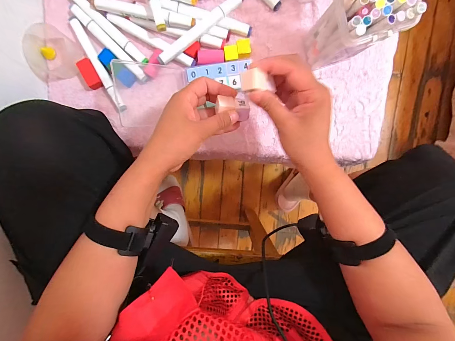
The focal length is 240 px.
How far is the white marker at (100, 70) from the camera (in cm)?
38.7
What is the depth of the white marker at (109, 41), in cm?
37.5
